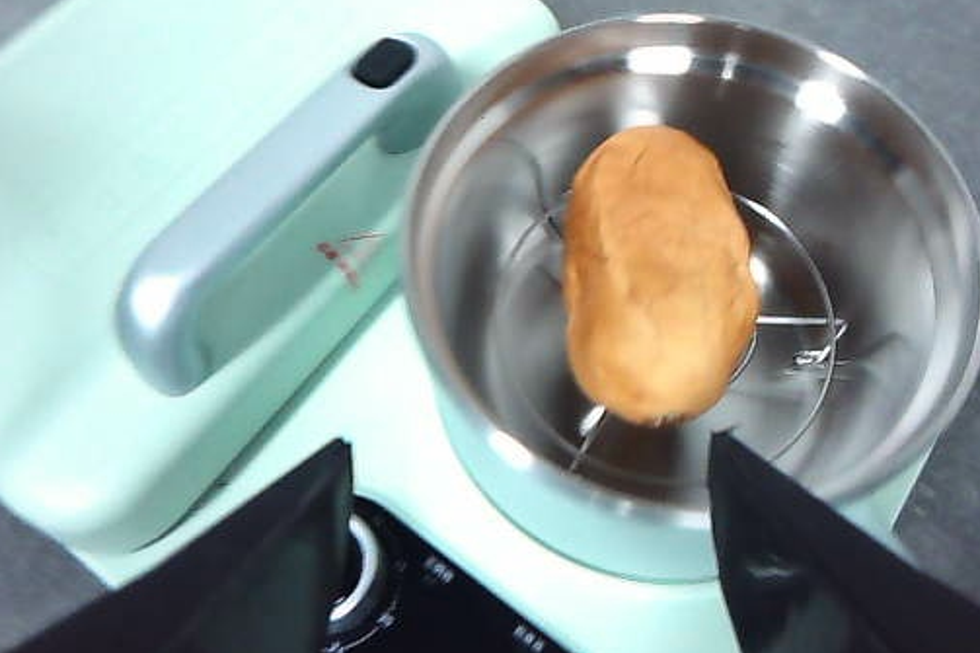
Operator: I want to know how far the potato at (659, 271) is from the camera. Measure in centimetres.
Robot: Seen from the camera, the potato at (659, 271) lies at a depth of 23.4 cm.
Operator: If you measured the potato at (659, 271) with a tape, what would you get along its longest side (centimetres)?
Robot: At full length, the potato at (659, 271) measures close to 8.8 cm.
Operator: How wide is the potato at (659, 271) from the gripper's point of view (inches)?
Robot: In reality, the potato at (659, 271) is 2.2 in wide.
